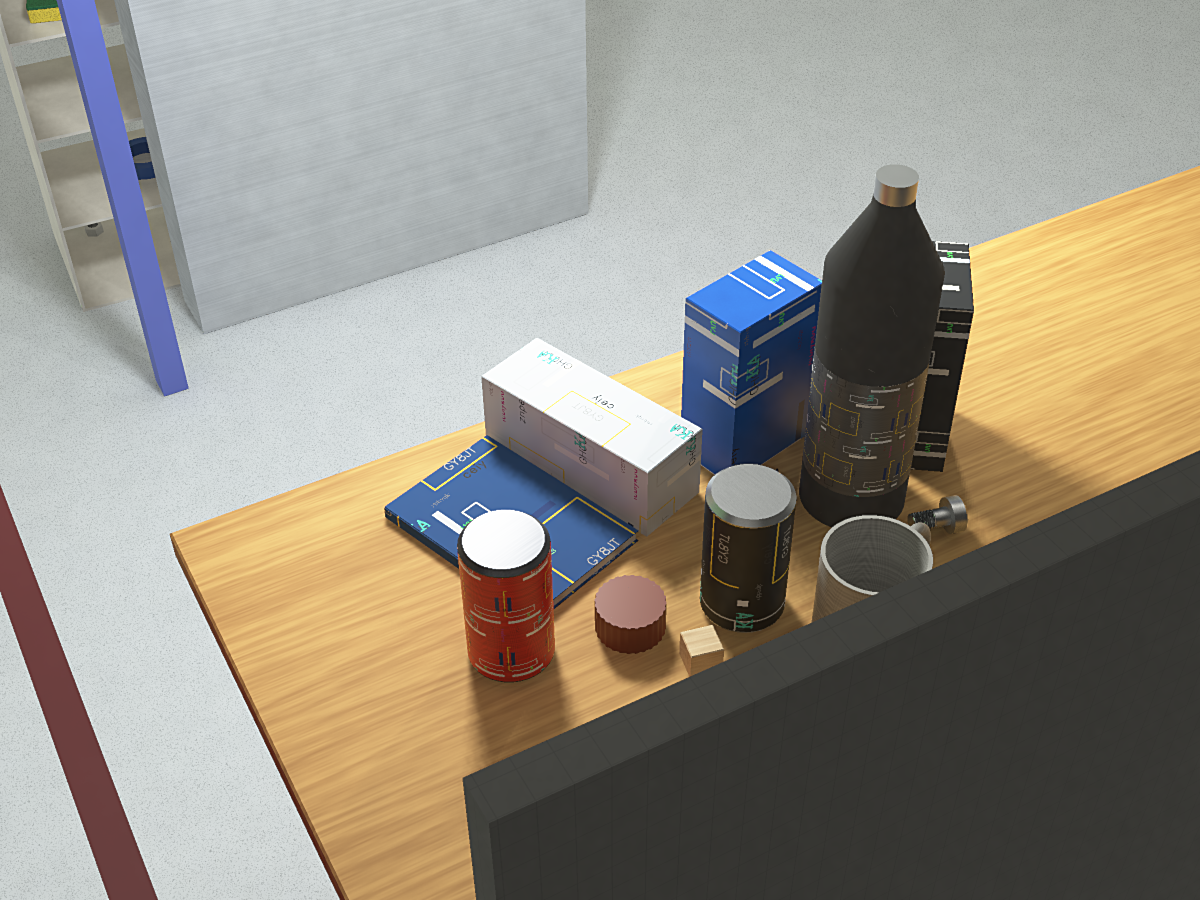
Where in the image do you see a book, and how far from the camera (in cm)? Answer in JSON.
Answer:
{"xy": [514, 488], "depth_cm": 128.6}

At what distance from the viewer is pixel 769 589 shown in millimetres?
1152

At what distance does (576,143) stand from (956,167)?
83.8cm

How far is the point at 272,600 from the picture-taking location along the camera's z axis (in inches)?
47.71

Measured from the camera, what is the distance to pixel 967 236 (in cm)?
308.7

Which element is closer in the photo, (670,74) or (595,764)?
(595,764)

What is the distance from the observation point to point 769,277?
1244 millimetres

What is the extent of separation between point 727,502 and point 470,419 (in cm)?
160.9

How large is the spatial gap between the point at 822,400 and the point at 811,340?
0.092 metres

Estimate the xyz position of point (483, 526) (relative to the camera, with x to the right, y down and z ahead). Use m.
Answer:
(-0.083, 0.054, 1.099)

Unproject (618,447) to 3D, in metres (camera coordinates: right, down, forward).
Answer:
(0.015, -0.002, 1.232)

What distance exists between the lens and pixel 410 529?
1258mm

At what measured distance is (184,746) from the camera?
2.179 m

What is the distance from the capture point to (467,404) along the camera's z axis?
2719mm

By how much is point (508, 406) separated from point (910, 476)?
34.5 cm

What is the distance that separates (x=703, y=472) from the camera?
131.6 cm

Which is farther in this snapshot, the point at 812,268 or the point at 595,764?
the point at 812,268

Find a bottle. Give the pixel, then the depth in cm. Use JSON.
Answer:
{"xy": [871, 357], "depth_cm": 114.0}

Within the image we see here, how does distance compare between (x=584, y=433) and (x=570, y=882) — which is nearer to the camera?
(x=570, y=882)
